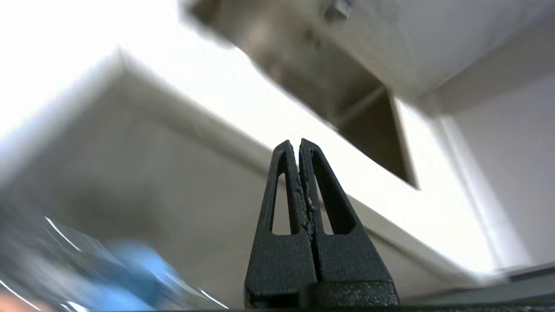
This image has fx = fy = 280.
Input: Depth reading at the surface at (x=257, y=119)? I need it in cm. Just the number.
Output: 33.9
